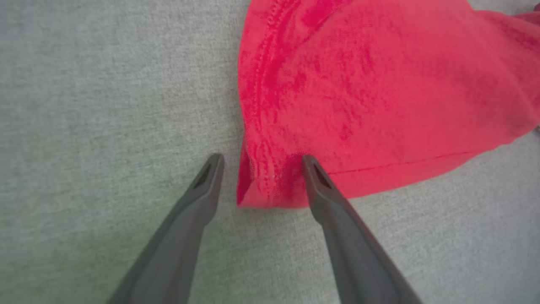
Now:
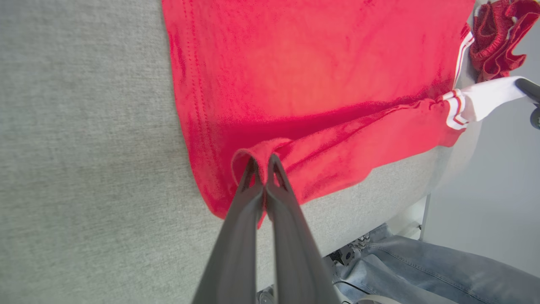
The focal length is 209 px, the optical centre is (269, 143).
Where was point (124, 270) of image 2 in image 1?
out of view
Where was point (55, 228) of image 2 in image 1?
out of view
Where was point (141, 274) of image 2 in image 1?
out of view
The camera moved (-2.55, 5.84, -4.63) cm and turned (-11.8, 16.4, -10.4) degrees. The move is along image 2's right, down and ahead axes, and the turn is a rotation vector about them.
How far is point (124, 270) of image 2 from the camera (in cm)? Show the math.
In image 1: out of view, so can't triangulate
Depth ≈ 13.6 cm
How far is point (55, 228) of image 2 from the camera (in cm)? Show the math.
In image 1: out of view, so can't triangulate
Depth ≈ 11.1 cm
